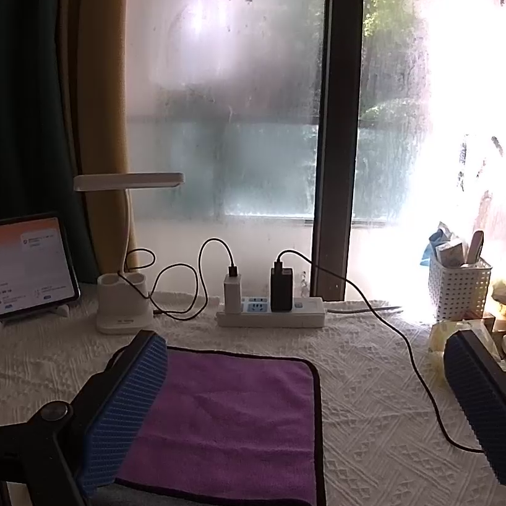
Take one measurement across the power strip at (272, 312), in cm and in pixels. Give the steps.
Physical size ~ 19.2 cm
Edge pixels: (216, 312), (325, 312)
Apparent size = 325 - 216 = 109 px
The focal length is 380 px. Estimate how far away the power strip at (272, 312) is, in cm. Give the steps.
Depth = focal length * physical size / apparent size = 380 * 19.2 / 109 = 66.9 cm
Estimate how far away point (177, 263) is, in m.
0.865
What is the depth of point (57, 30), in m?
0.514
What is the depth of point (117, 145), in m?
0.621
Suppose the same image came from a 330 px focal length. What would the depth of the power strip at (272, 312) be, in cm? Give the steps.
Depth = focal length * physical size / apparent size = 330 * 19.2 / 109 = 58.1 cm
